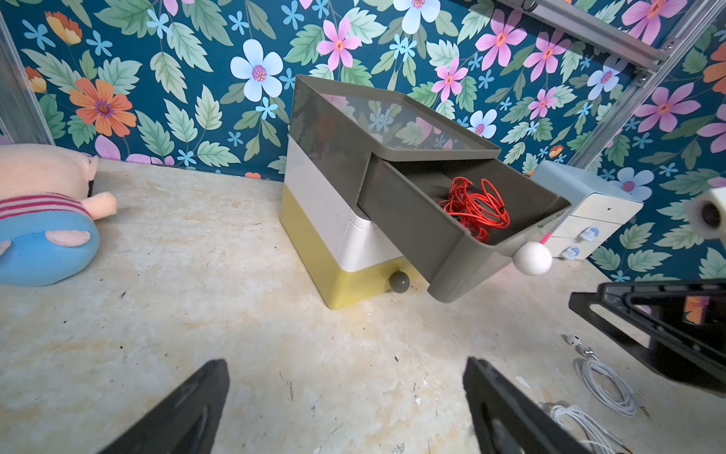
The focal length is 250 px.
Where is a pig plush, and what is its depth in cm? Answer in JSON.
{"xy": [64, 220], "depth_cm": 25.5}
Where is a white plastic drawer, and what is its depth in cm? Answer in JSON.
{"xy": [556, 243], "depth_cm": 58.0}
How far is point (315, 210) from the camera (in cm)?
32.5
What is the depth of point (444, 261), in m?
0.188
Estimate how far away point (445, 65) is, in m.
0.508
